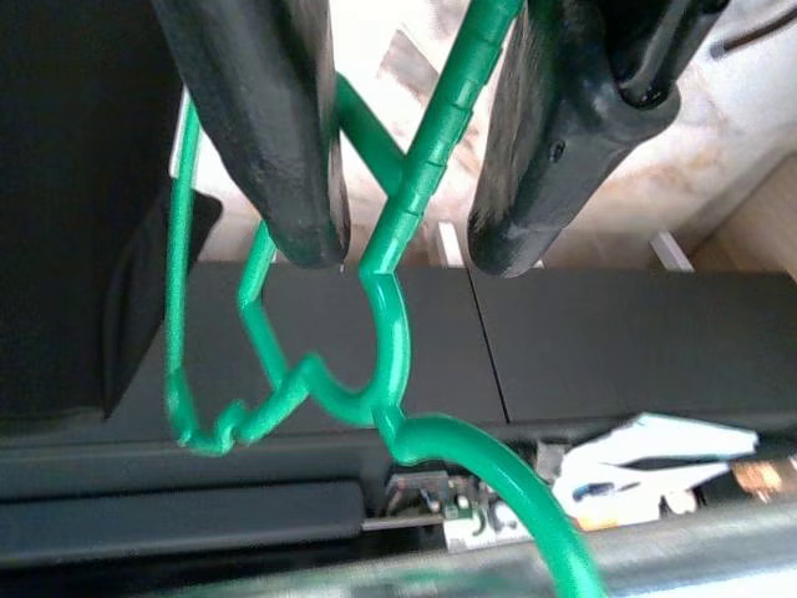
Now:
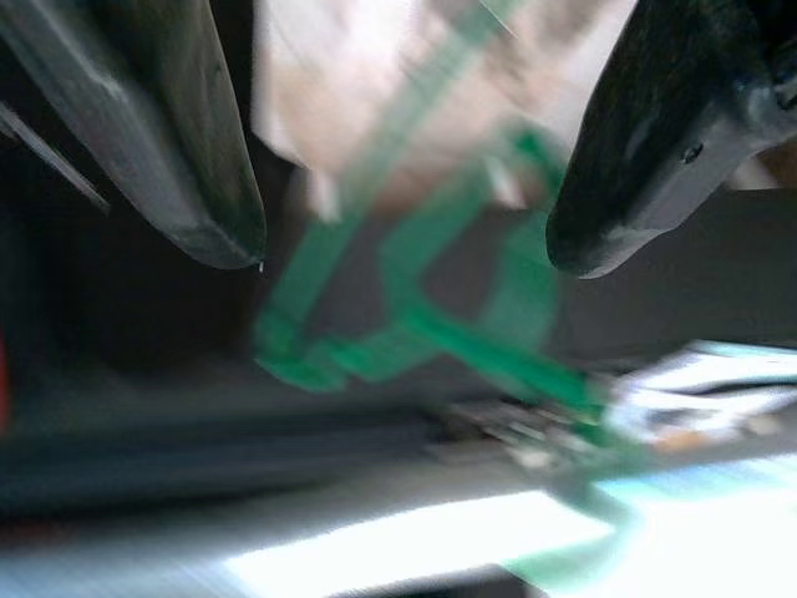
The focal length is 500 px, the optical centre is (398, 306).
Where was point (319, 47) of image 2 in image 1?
hidden
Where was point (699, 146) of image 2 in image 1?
on the gripper
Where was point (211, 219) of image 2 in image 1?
on the gripper
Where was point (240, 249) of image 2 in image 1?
on the gripper
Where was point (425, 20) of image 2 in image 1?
[382, 74]
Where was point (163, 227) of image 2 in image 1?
on the gripper
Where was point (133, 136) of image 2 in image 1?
on the gripper
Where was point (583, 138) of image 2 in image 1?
on the gripper
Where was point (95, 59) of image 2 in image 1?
on the gripper
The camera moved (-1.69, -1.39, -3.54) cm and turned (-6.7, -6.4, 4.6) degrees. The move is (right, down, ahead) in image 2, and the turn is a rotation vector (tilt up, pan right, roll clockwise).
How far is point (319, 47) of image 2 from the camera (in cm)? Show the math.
In image 1: hidden, so can't triangulate
Estimated depth ≈ 86.6 cm
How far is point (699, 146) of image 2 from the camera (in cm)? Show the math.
In image 1: it moves with the camera, so can't triangulate
Estimated depth ≈ 6.3 cm
